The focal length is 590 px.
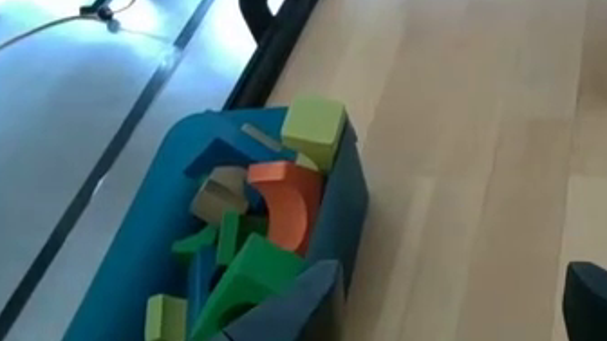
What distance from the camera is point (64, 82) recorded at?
8.365 ft

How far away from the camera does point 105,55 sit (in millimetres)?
2574

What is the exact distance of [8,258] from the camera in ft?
6.433

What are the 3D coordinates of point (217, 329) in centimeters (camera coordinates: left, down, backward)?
(4.2, 8.0, -30.1)

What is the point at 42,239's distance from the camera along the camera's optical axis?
1.965m

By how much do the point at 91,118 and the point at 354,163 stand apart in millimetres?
2127

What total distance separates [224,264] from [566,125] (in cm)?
22.8

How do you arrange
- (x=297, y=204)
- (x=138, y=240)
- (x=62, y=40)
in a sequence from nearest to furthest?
(x=297, y=204) < (x=138, y=240) < (x=62, y=40)

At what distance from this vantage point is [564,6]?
1.401 feet

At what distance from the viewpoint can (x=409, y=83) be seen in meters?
0.438

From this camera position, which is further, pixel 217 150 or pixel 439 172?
pixel 439 172

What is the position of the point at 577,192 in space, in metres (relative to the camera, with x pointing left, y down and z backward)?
(-0.161, 0.012, -0.324)

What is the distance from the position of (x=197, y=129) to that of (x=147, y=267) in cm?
9.1

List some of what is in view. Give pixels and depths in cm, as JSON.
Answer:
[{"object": "teal bin", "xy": [112, 294], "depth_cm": 34.3}]

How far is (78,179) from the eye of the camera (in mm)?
2090

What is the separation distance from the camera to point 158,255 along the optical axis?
1.206ft

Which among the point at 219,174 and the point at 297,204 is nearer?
the point at 297,204

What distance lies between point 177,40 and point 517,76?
86.28 inches
